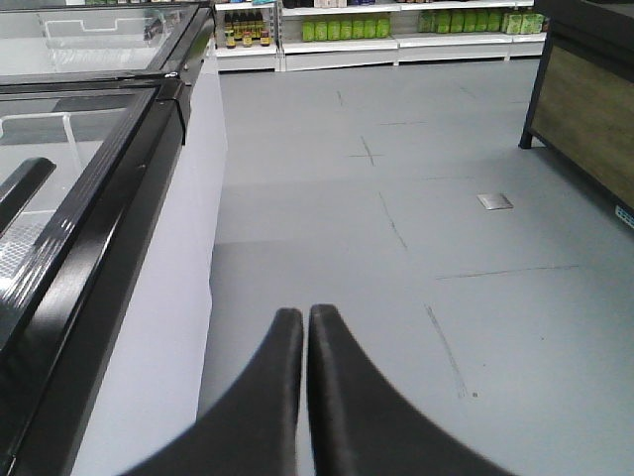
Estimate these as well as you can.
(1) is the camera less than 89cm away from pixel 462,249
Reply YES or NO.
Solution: NO.
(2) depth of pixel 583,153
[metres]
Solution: ~2.050m.
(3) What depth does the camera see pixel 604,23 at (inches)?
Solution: ~68.9in.
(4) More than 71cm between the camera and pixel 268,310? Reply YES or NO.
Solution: YES.
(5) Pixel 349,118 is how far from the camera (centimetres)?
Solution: ~293.7cm.
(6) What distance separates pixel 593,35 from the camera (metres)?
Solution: ~1.838m.
